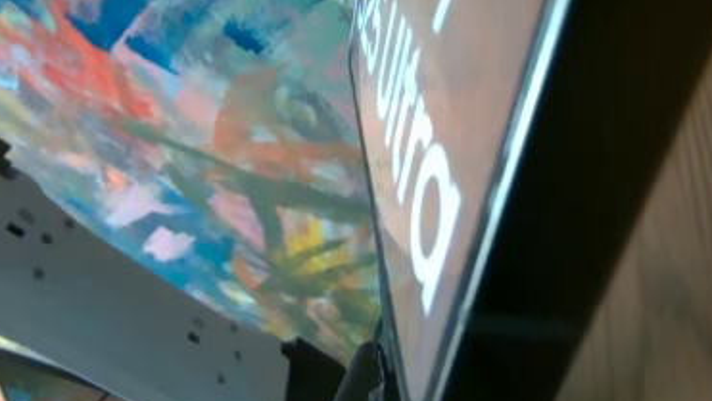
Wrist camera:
Depth-wise, of pixel 256,294 and pixel 85,156, the nearer is pixel 85,156.
Depth-wise, of pixel 119,311 and pixel 16,68, the nearer is pixel 119,311.
Depth-wise, of pixel 98,31 and pixel 179,144, the nearer is pixel 98,31.
From the viewpoint of this photo, pixel 189,116 is 41 inches away.
